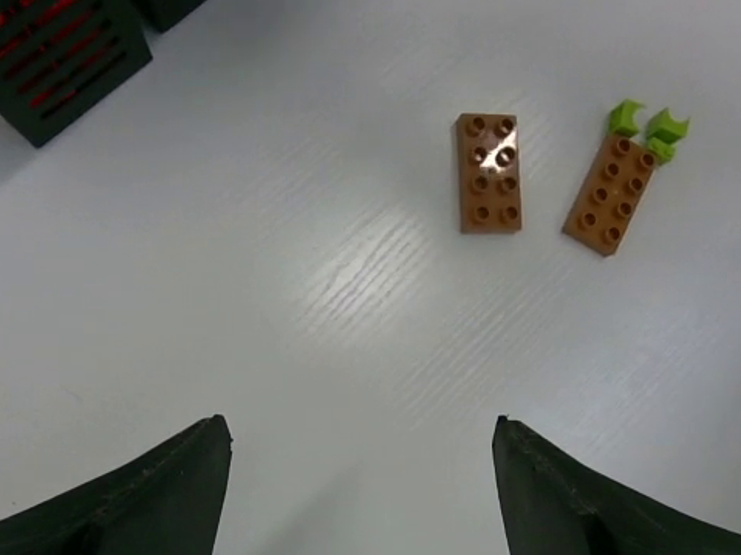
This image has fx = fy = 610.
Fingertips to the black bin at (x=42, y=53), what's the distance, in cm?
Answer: approx. 21.9 cm
